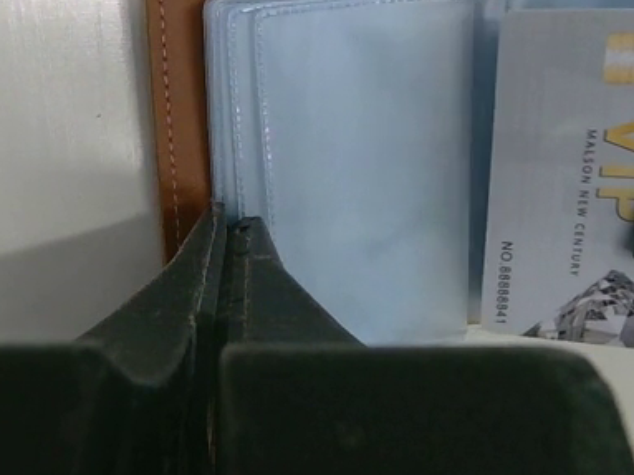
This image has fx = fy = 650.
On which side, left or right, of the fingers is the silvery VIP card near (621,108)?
right
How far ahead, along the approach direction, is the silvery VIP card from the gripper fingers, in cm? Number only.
1.7
